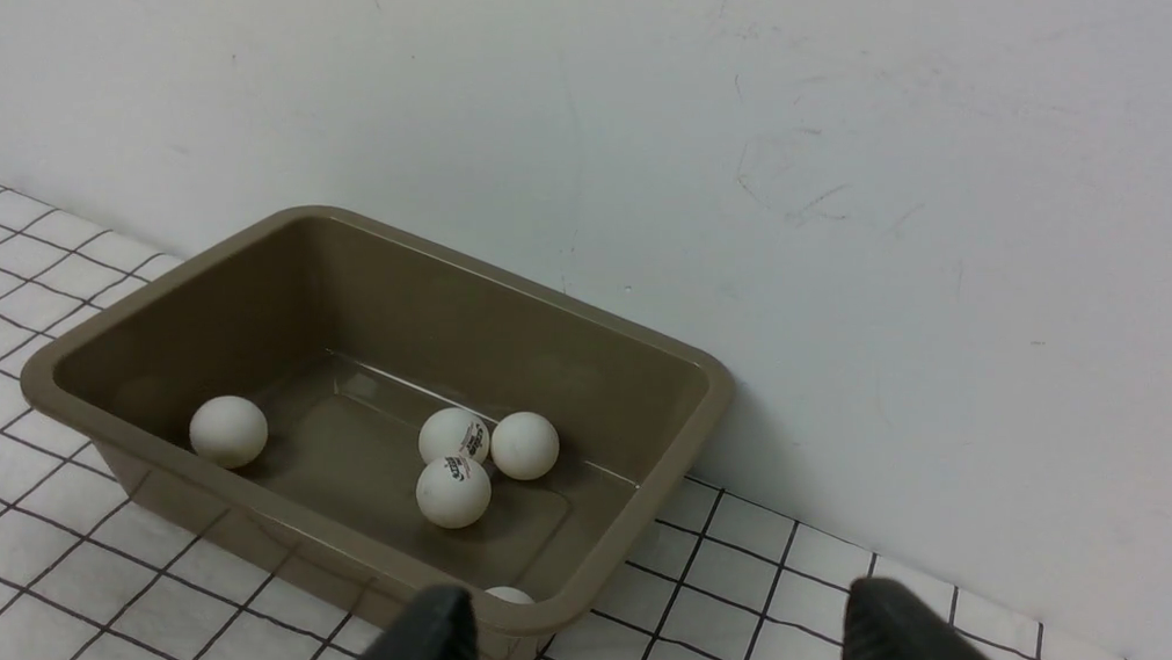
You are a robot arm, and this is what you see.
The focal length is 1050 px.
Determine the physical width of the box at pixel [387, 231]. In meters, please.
0.210

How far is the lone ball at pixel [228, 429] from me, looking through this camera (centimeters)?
57.0

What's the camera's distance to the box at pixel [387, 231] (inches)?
24.8

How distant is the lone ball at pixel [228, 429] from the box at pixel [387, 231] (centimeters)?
14.9

